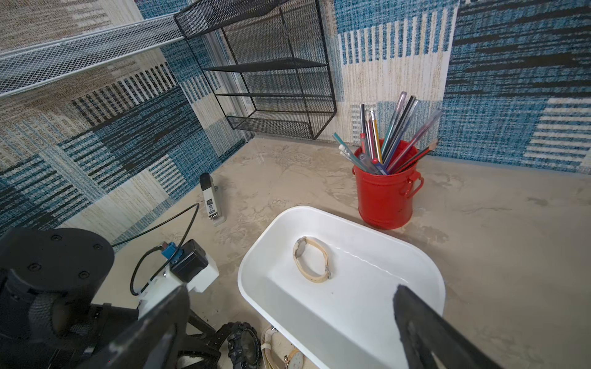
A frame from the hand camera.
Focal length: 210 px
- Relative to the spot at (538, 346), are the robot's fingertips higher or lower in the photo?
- higher
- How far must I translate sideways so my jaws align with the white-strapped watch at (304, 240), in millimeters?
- right 21 millimeters
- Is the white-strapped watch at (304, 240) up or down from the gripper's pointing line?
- down
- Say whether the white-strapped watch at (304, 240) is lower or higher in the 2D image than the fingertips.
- higher
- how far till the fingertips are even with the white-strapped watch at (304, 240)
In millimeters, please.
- 238 millimeters
